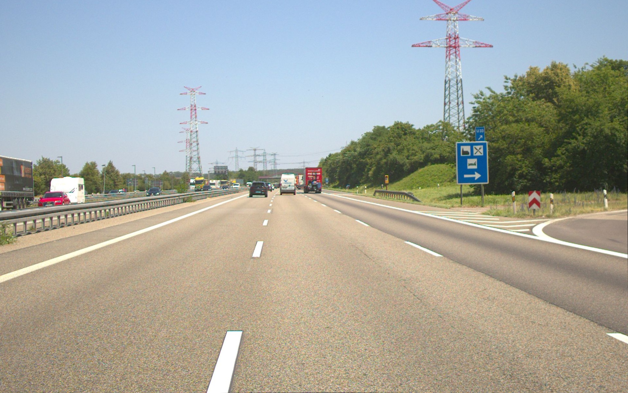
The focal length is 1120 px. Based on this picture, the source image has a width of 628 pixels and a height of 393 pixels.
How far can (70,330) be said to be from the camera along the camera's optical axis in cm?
1131

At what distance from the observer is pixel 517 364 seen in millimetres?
9429

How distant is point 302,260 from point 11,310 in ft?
29.9

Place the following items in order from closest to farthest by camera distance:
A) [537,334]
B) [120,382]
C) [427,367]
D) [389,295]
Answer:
[120,382] < [427,367] < [537,334] < [389,295]

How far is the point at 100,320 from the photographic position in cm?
1196

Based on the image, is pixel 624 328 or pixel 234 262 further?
pixel 234 262

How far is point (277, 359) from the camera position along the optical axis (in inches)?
379

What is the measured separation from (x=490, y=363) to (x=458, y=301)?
191 inches

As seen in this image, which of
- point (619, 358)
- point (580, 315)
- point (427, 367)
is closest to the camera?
point (427, 367)

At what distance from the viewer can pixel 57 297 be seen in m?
14.5

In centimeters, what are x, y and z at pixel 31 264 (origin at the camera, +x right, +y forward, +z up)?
(-487, 1949, -124)

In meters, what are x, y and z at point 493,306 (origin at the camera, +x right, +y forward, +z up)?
(2.23, 13.82, -1.39)

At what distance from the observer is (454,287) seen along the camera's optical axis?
16085 mm

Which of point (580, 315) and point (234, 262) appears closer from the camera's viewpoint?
point (580, 315)

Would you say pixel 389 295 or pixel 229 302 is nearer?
pixel 229 302

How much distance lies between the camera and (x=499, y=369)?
920cm

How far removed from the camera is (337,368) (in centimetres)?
907

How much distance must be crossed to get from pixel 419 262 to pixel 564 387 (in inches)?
503

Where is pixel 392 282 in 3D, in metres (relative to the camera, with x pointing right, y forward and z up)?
(1.20, 16.87, -1.34)

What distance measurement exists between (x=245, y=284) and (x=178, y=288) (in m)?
1.14

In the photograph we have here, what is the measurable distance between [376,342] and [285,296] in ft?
14.1

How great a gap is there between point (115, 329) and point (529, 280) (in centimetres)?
799

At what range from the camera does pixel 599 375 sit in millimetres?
8941
